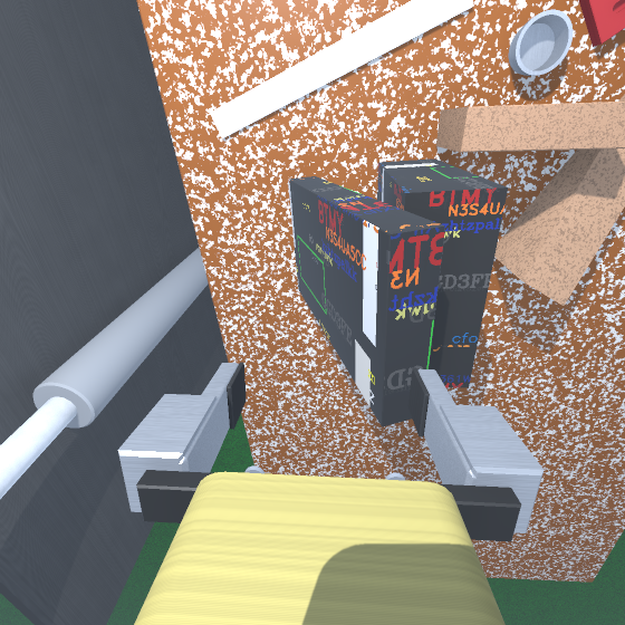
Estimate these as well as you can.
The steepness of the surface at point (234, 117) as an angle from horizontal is 0 degrees.
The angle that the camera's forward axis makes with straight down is 29 degrees.
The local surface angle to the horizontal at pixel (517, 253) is 90 degrees.
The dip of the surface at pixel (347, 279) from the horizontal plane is 70 degrees.
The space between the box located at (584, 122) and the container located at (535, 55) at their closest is 0.8 inches.
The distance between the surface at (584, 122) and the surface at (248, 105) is 10.4 inches.
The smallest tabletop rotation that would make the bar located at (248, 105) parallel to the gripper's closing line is 24 degrees.
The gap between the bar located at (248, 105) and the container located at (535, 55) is 1.6 inches.
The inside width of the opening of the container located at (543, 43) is 1.4 inches.
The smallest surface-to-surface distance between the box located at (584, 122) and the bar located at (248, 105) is 2.3 inches.
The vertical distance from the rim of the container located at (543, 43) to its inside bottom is 0.6 inches.
